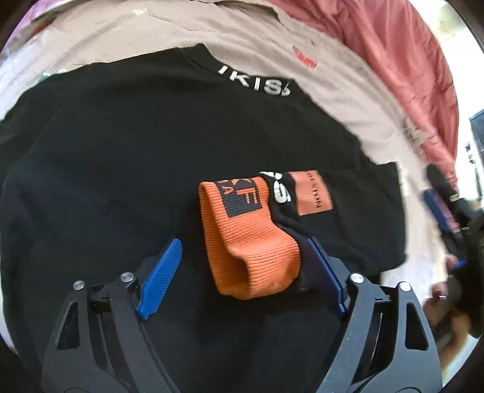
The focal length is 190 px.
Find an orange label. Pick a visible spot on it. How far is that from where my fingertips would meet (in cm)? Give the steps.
Where the fingertips would meet: pixel (241, 242), depth ≈ 13.1 cm
Orange label: pixel (313, 193), depth ≈ 16.3 cm
Ahead = object depth - fingertip depth = 16.3 - 13.1 = 3.2 cm
Right of the fingertips ≈ 6.6 cm
Down from the fingertips ≈ -3.4 cm
Straight-line distance = sqrt(ahead^2 + right^2 + down^2) = sqrt(3.2^2 + 6.6^2 + (-3.4)^2) = 8.1 cm
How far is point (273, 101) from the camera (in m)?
0.180
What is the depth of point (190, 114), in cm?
13.8
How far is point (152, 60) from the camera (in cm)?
13.6
